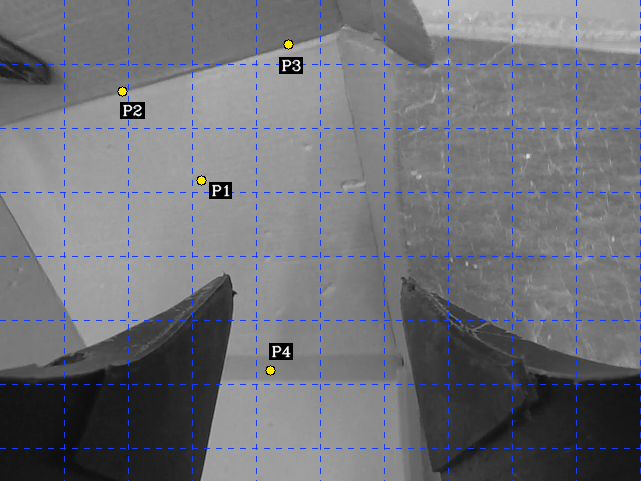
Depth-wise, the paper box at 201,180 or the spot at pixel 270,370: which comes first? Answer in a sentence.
Checking the paper box at 201,180 against the spot at pixel 270,370, the one with less depth is the paper box at 201,180.
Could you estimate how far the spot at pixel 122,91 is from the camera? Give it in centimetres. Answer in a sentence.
Seen from the camera, the spot at pixel 122,91 lies at a depth of 19.8 centimeters.
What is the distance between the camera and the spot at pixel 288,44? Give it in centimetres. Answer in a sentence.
From the lens, the spot at pixel 288,44 is about 16.6 centimeters away.
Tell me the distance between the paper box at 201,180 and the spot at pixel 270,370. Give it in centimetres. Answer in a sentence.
The distance from the paper box at 201,180 to the spot at pixel 270,370 is 14.9 centimeters.
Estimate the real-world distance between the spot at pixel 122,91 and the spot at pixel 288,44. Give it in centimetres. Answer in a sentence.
The 3D distance between the spot at pixel 122,91 and the spot at pixel 288,44 comes to 9.3 centimeters.
